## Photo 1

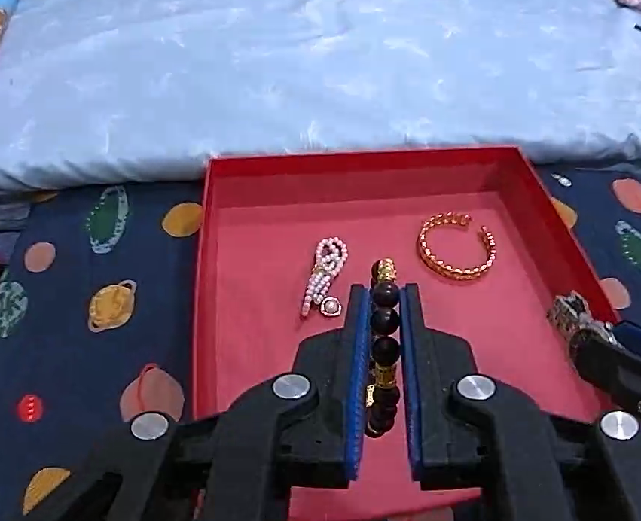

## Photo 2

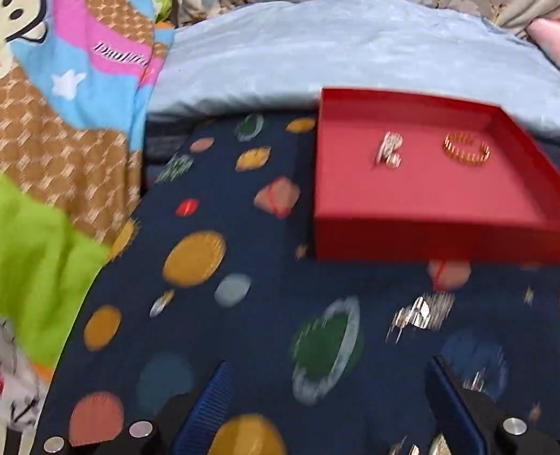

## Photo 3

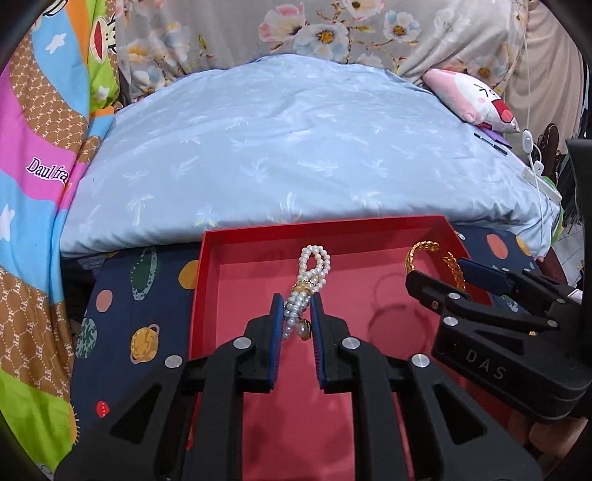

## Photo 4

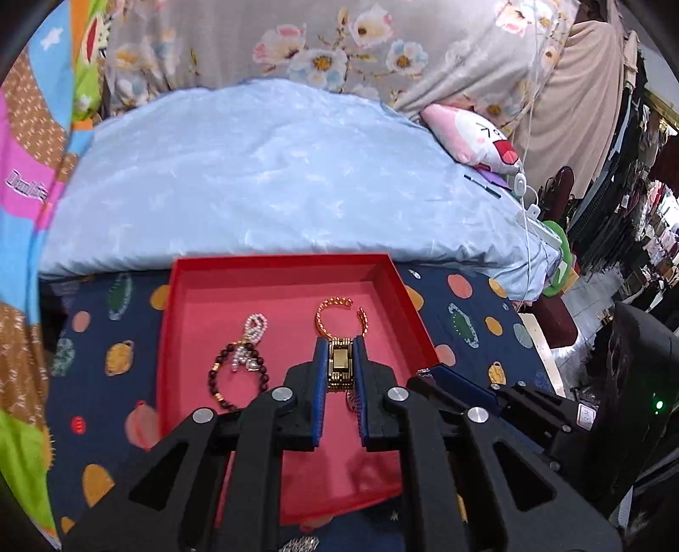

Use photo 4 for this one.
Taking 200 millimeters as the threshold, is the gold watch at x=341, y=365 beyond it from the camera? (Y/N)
N
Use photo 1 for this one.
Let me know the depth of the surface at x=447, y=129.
Approximately 368 millimeters
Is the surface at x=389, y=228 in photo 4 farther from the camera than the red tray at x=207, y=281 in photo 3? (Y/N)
Y
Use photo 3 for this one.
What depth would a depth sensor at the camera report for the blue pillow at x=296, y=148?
Approximately 298 millimeters
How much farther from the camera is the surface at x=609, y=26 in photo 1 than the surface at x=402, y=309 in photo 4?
309 millimeters
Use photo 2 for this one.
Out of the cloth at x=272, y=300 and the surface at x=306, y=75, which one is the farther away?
The surface at x=306, y=75
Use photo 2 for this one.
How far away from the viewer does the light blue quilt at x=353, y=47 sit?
Approximately 565 millimeters
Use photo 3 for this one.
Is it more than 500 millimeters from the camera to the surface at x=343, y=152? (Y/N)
N
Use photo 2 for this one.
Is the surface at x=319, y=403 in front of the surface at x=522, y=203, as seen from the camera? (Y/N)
Y
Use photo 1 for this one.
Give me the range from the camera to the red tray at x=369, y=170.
Approximately 337 millimeters
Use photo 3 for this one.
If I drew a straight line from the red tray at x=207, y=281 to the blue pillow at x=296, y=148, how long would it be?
Approximately 215 millimeters
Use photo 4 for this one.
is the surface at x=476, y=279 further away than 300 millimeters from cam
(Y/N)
Y
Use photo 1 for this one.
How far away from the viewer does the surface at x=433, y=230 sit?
Approximately 342 millimeters
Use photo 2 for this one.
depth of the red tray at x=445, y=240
Approximately 213 millimeters
